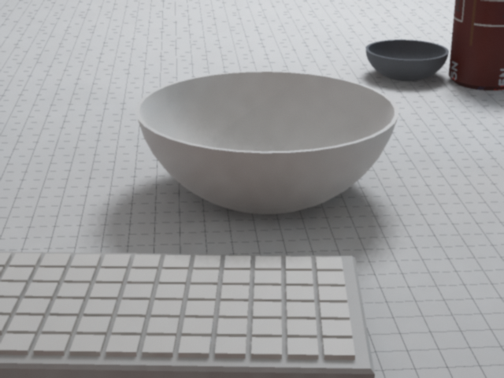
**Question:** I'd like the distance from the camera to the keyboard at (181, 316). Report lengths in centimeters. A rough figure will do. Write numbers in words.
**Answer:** Fifty-two centimetres.

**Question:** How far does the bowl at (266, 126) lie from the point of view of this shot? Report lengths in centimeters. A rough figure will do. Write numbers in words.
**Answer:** Seventy-eight centimetres.

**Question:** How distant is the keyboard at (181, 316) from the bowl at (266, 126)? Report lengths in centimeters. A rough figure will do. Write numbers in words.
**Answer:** Twenty-nine centimetres.

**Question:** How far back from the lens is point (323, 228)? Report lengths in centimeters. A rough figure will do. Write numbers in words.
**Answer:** Sixty-six centimetres.

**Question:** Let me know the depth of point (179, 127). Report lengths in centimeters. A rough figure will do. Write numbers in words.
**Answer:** Seventy-five centimetres.

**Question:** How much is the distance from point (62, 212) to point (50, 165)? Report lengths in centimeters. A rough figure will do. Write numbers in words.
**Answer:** Ten centimetres.

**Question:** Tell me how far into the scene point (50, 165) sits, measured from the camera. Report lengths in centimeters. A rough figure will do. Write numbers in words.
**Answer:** Seventy-seven centimetres.

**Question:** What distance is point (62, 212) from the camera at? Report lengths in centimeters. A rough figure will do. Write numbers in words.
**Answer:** Sixty-nine centimetres.

